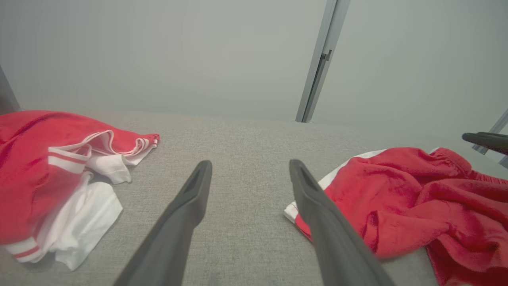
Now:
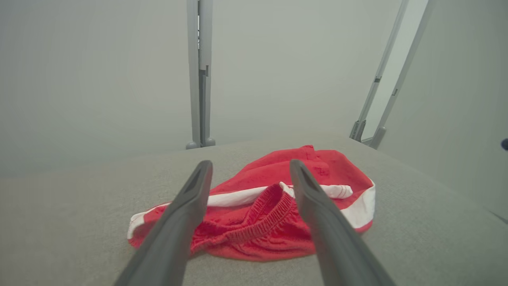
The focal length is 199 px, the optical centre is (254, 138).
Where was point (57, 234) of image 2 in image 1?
[230, 150]
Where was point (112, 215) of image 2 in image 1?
[264, 149]
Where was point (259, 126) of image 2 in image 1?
[362, 119]
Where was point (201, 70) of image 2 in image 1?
[323, 54]
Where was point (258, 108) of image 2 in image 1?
[366, 100]
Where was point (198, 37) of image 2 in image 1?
[329, 22]
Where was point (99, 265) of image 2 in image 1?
[264, 176]
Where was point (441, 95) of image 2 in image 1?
out of view
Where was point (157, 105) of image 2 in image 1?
[278, 80]
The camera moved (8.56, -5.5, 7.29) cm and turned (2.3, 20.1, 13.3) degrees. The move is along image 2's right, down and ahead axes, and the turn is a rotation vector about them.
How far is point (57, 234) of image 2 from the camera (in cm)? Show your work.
Same point in image 1: (230, 150)
Lens distortion: too large to triangulate
Estimated depth: about 20.8 cm
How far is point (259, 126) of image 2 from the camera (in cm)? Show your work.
Same point in image 1: (362, 119)
Lens distortion: small
With the camera's turn undone = (362, 119) rotated by (-2.3, -20.1, -13.3) degrees = (278, 115)
Shift in x = 278 - 259 = 19 px
Pixels from centre = 278 - 254 = 24 px
Depth = (focal length * move right - pixels from centre * move ahead) / shift = (199 * 8.56 - 24 * 7.29) / 19 = (1703.44 - 174.96) / 19 = 1528.48 / 19 = 80.4 cm
